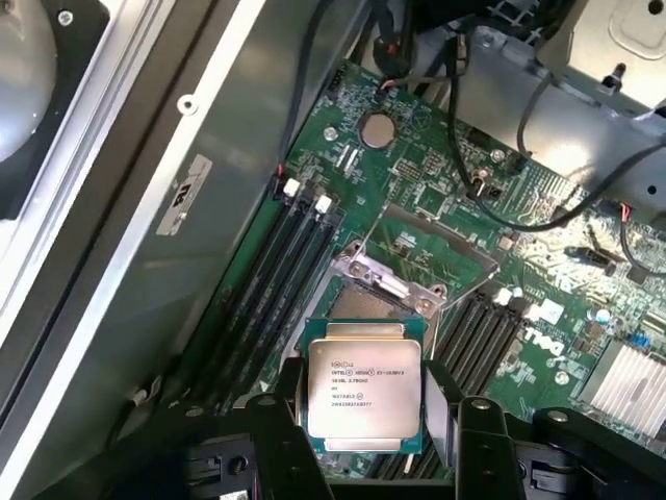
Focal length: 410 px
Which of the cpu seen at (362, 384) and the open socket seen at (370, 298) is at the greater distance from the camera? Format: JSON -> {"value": "open socket"}
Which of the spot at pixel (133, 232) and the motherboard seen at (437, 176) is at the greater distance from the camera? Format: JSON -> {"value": "motherboard seen at (437, 176)"}
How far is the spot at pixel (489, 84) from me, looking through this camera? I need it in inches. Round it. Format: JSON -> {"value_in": 10}
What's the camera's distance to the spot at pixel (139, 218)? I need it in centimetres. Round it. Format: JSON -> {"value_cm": 10}
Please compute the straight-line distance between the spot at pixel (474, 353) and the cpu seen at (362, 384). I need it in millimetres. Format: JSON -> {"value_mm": 136}
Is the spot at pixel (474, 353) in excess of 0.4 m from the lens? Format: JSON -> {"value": false}
